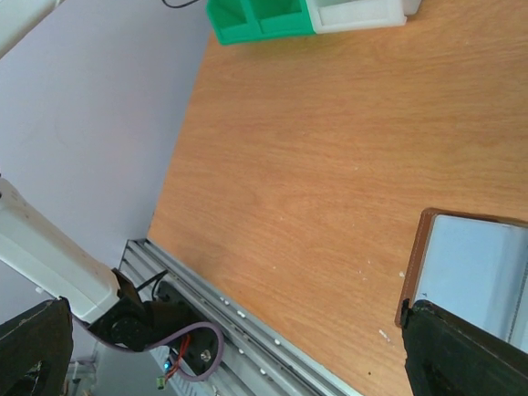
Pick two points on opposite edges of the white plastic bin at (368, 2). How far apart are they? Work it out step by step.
Real size ≈ 12.2 cm
Edges: (307, 4), (419, 4)
Apparent size = 419 - 307 = 112 px
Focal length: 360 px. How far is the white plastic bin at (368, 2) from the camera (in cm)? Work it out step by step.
Depth = focal length × real size / apparent size = 360 × 12.2 / 112 = 39.2 cm
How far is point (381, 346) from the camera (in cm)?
31.1
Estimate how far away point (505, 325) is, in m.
0.240
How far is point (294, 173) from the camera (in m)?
0.449
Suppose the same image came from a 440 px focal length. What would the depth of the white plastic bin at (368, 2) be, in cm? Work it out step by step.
Depth = focal length × real size / apparent size = 440 × 12.2 / 112 = 47.9 cm
